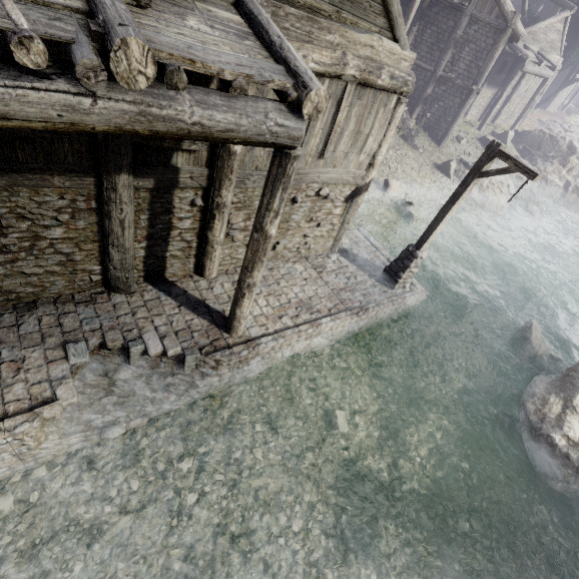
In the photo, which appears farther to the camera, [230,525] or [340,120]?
[340,120]

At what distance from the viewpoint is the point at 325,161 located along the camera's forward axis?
843cm

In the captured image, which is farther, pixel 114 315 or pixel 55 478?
pixel 114 315

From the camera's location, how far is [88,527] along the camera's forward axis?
5.56 m

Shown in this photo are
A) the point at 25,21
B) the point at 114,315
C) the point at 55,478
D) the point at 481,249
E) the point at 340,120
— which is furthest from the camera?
the point at 481,249

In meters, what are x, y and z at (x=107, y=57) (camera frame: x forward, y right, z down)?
(3.04, -1.68, -2.13)

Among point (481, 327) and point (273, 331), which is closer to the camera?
point (273, 331)

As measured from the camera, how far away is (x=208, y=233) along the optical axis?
7.76 meters

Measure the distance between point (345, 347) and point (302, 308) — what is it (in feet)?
6.21

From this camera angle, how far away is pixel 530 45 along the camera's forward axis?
1000 inches

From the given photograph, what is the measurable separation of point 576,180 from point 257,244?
3191 centimetres

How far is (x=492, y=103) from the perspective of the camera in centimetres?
2771

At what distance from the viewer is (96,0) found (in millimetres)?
3110

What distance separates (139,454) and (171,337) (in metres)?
2.44

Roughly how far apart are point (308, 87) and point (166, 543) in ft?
25.6

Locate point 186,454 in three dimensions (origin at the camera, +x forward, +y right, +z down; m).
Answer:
(6.76, -2.19, 3.52)

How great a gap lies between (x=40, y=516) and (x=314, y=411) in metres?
5.73

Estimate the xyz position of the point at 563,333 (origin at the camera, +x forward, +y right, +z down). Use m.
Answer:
(14.34, 12.40, 1.99)

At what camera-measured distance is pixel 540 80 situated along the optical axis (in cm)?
2883

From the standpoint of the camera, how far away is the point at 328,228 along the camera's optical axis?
10.7 metres

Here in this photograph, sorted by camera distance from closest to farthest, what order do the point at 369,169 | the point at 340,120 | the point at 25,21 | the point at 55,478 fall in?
the point at 25,21 → the point at 55,478 → the point at 340,120 → the point at 369,169

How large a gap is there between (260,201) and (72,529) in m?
6.54

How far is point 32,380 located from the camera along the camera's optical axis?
5.67 metres
